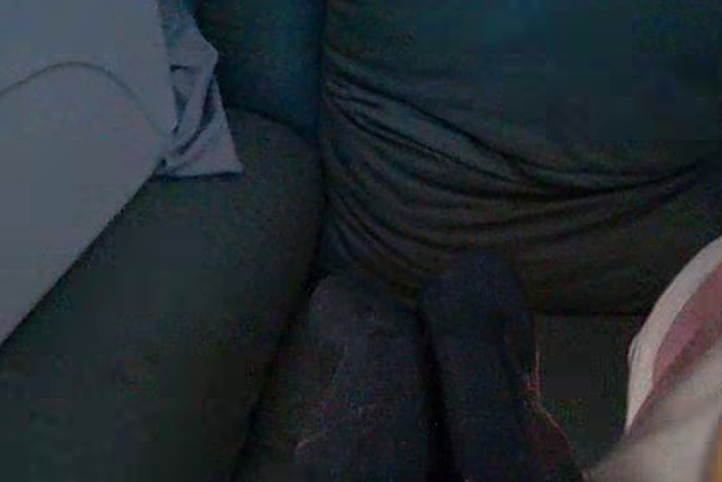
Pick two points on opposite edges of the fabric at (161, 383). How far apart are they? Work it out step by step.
Real size ≈ 17.0 cm
Edges: (13, 334), (249, 413)
Apparent size = √((249 - 13)² + (413 - 334)²) = 249 px
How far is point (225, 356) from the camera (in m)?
0.42
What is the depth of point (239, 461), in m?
0.43
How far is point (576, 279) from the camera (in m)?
0.62
